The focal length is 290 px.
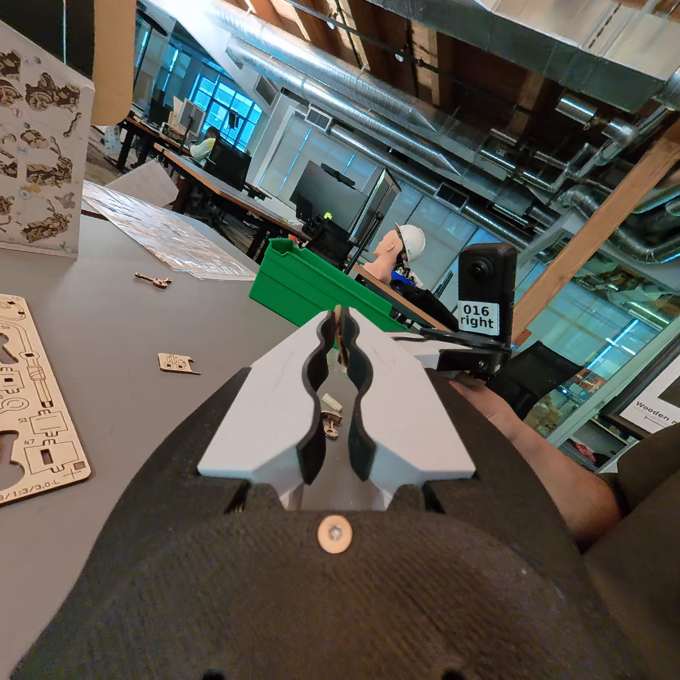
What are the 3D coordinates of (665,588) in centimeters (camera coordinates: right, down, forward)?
(21.9, 16.7, 19.1)

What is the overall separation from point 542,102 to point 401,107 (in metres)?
1.898

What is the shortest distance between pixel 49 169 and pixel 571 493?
0.568 m

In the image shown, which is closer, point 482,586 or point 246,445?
point 482,586

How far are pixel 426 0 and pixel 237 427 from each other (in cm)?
328.0

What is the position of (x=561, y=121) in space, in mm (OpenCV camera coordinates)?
(2524, -2492, 3256)

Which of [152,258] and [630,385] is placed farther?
[630,385]

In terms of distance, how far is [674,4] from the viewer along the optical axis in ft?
6.266

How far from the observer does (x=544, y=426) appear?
3723mm

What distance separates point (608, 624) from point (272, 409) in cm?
7.4

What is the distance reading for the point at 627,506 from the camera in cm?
26.6

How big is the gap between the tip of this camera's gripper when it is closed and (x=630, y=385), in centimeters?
78.3

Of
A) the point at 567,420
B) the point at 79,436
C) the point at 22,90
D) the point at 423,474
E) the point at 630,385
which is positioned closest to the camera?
the point at 423,474

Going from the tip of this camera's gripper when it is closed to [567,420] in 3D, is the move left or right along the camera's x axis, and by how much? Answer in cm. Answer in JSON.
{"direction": "right", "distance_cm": 257.9}

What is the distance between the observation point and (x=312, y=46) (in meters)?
4.522

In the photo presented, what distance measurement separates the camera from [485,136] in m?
3.928

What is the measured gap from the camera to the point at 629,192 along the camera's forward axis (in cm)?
215.7

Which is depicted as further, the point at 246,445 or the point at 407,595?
the point at 246,445

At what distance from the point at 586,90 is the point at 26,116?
3.034m

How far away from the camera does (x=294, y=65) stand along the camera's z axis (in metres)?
4.894

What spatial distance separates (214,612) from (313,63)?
6399 millimetres

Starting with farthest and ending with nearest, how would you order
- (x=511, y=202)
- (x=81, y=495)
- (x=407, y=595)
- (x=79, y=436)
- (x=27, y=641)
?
(x=511, y=202) → (x=79, y=436) → (x=81, y=495) → (x=27, y=641) → (x=407, y=595)

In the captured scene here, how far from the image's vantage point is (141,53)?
4558mm

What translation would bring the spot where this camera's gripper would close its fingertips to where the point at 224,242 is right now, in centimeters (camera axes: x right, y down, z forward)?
(-28.5, -22.5, 54.8)

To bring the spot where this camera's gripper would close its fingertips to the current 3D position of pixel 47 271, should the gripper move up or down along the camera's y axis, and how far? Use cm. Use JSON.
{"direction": "up", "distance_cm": 4.7}

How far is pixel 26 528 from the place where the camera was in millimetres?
117

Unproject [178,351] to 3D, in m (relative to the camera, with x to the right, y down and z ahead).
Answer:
(-0.150, 0.011, 0.264)
